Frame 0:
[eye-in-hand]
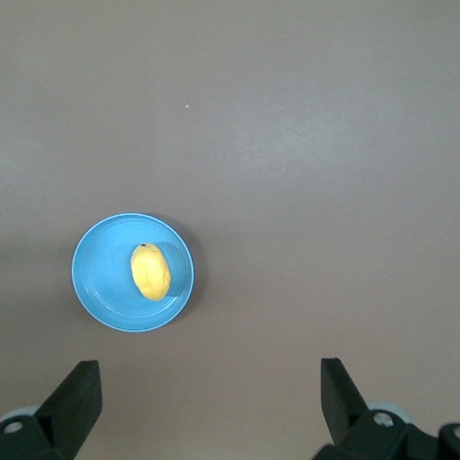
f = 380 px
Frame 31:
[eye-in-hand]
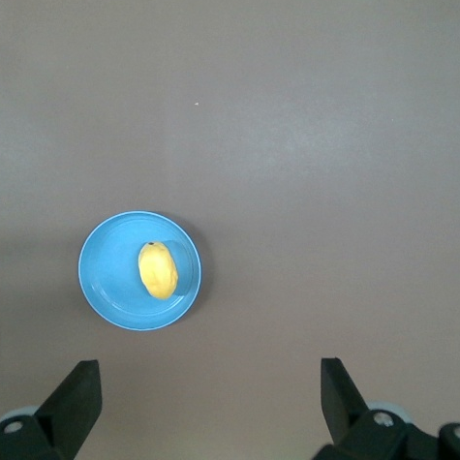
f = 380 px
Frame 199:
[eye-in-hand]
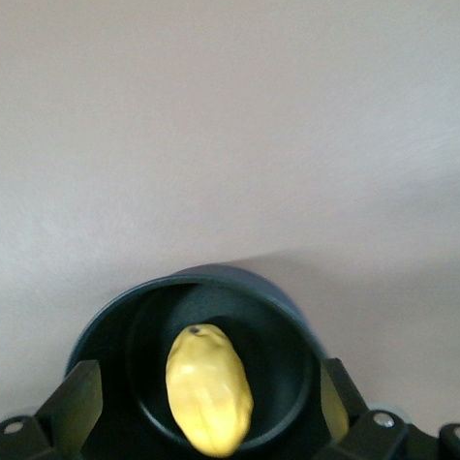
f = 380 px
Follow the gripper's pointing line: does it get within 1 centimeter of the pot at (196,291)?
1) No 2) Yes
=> 1)
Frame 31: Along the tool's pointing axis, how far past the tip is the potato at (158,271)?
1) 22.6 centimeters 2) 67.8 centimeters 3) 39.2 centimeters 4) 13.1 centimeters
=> 3)
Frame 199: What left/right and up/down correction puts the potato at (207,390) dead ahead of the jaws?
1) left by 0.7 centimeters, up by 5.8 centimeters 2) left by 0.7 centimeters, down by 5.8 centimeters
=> 2)
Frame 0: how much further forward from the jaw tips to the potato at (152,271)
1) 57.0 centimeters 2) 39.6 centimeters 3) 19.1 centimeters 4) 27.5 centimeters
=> 2)
